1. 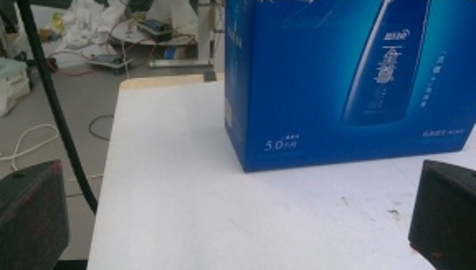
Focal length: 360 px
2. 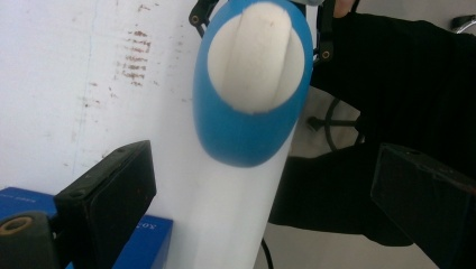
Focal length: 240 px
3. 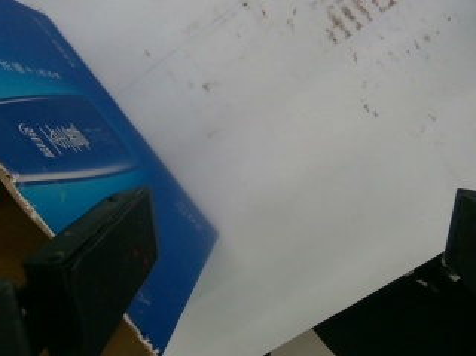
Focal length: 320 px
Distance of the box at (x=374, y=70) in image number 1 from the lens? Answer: Approximately 319 millimetres
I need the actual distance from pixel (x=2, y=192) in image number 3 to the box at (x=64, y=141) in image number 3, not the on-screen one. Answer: Approximately 104 millimetres
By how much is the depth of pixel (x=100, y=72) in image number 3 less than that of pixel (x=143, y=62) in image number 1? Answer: 2435 millimetres
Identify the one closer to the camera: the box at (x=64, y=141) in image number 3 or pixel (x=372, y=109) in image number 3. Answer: The box at (x=64, y=141) in image number 3
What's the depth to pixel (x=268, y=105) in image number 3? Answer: Approximately 288 millimetres
